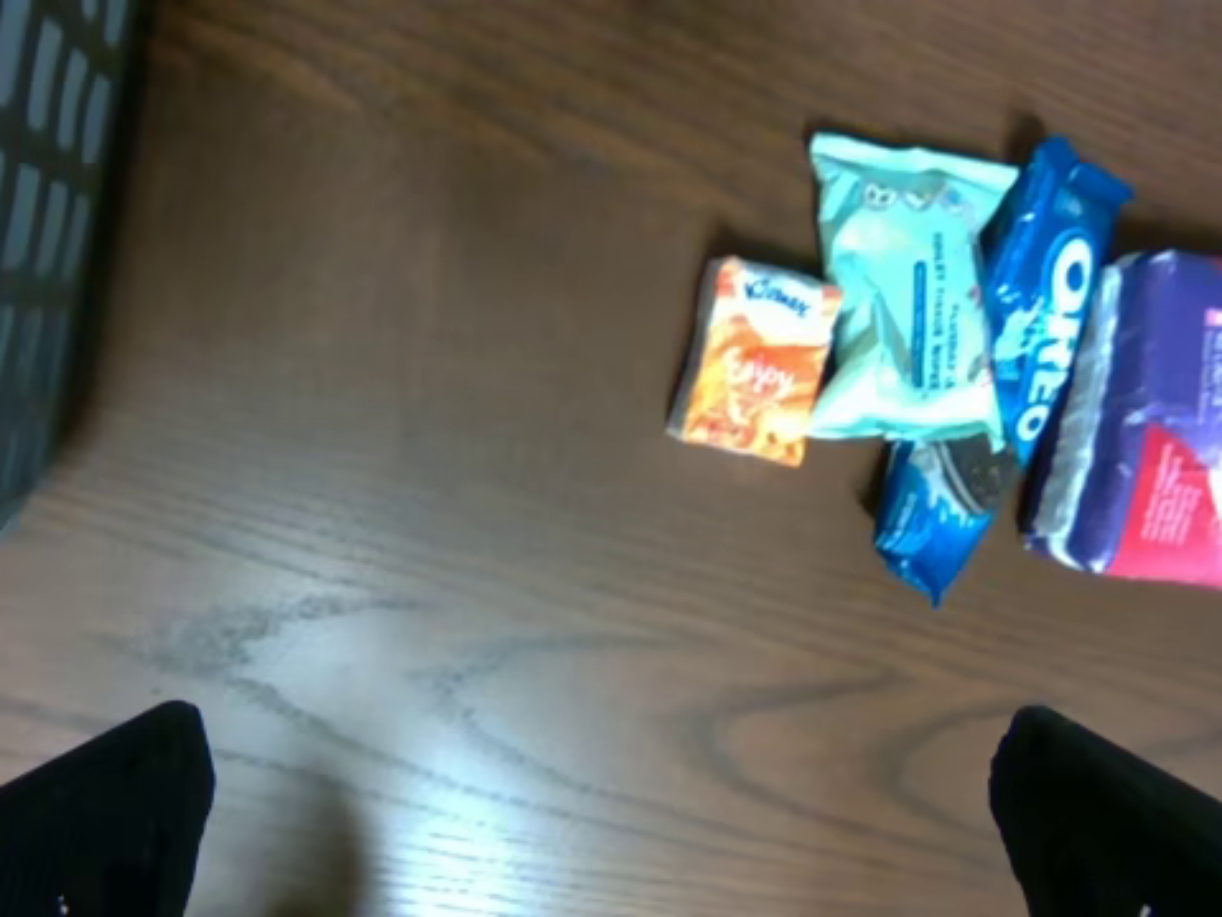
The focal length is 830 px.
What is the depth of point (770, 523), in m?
0.358
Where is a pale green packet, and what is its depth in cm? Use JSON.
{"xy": [910, 202], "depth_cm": 31.7}
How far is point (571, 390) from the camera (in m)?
0.336
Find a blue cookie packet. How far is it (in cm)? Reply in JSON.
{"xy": [950, 480], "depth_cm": 33.9}
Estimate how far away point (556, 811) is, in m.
0.356
